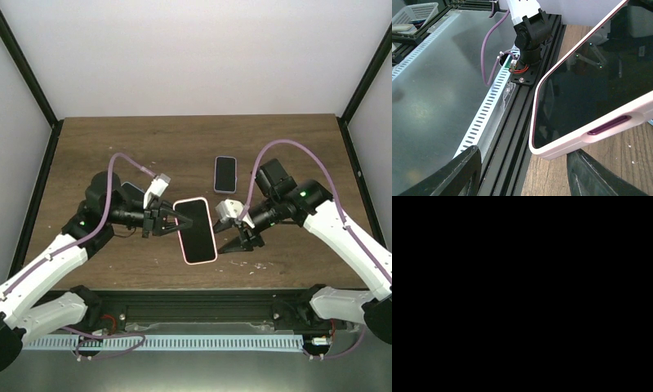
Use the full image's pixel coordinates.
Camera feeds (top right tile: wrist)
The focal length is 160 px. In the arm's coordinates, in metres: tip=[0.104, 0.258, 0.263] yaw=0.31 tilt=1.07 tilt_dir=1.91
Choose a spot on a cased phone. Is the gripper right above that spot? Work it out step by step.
Cased phone: at (596, 90)
Going straight down, the gripper lands at: (530, 195)
Error right in the image ≈ 0.038 m
Error up in the image ≈ 0.024 m
Image right, in the arm's axes = (cos(yaw), sin(yaw)) = (cos(0.31), sin(0.31)) = (0.952, 0.305)
Image up, in the arm's axes = (-sin(yaw), cos(yaw)) = (-0.305, 0.952)
Move = error right · image right + error up · image up = 0.038 · (0.952, 0.305) + 0.024 · (-0.305, 0.952) = (0.029, 0.034) m
New position = tip + move = (0.104, 0.258) + (0.029, 0.034) = (0.133, 0.292) m
Length of the move = √(0.029² + 0.034²) = 0.045 m
Lined up (within 0.02 m)? 0.045 ≥ 0.02, so no
